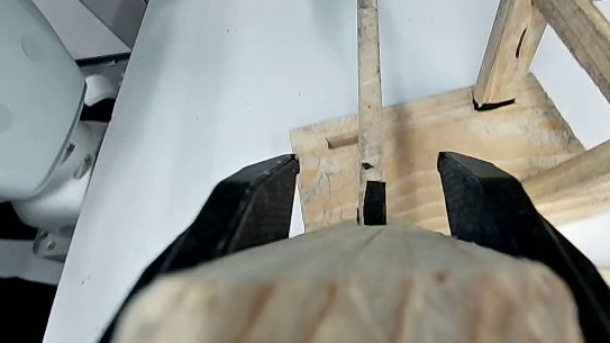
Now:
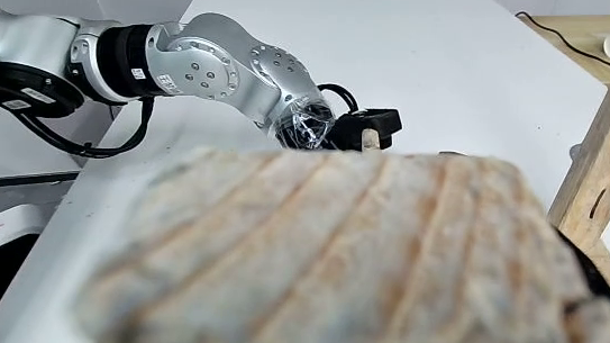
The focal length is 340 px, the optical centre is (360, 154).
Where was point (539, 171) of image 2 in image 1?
hidden
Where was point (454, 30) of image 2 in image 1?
out of view
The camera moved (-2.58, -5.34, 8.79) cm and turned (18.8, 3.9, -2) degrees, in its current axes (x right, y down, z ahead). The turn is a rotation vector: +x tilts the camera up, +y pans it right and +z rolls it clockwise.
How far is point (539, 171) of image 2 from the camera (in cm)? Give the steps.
Same point in image 1: hidden, so can't triangulate
Estimated depth ≈ 36.5 cm
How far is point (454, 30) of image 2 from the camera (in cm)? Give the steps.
Same point in image 1: out of view, so can't triangulate
Estimated depth ≈ 65.2 cm
